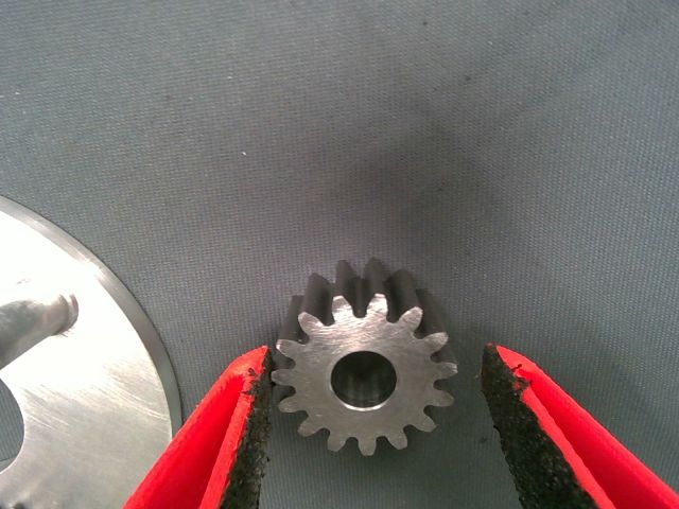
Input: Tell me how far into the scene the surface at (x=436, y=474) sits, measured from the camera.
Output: 13.2cm
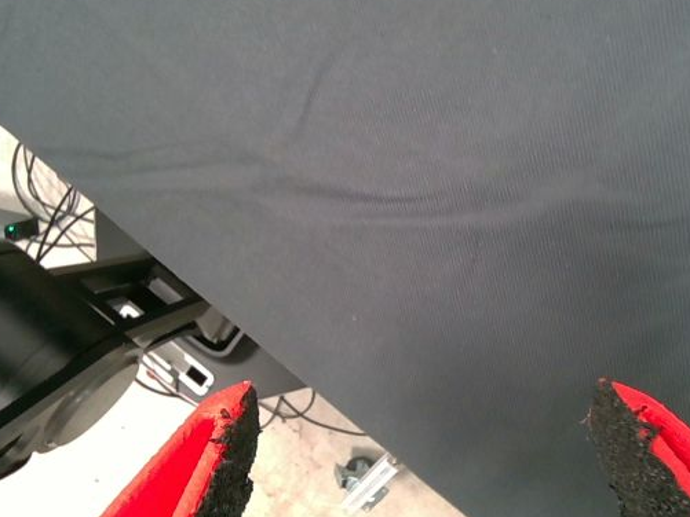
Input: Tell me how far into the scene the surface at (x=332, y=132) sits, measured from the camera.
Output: 18.7cm
